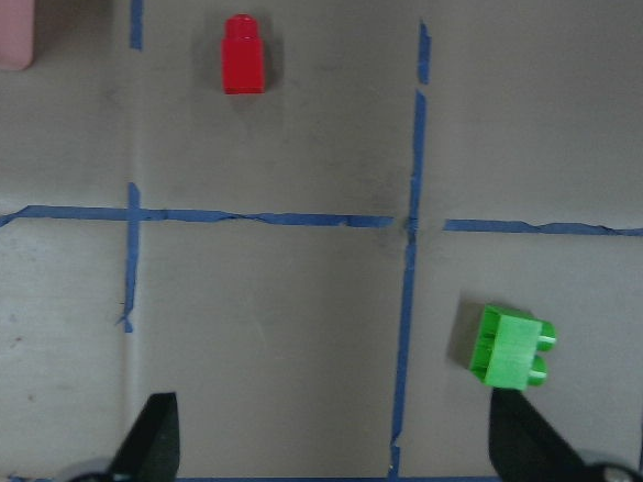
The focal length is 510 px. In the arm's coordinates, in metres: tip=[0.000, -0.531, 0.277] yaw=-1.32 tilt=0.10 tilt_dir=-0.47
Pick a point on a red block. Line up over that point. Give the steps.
Red block: at (241, 47)
Going straight down, the gripper lands at: (287, 274)
Error right in the picture: about -0.032 m
Error up in the picture: about 0.181 m
Picture right, in the arm's axes = (cos(yaw), sin(yaw)) = (cos(-1.32), sin(-1.32)) = (0.248, -0.969)
Picture up, in the arm's axes = (-sin(yaw), cos(yaw)) = (0.969, 0.248)
Move = error right * picture right + error up * picture up = -0.032 * (0.248, -0.969) + 0.181 * (0.969, 0.248) = (0.167, 0.076) m
New position = tip + move = (0.000, -0.531) + (0.167, 0.076) = (0.167, -0.455) m
Distance to move = sqrt(0.167^2 + 0.076^2) = 0.183 m
Lined up already (within 0.02 m)? 0.183 >= 0.02, so no
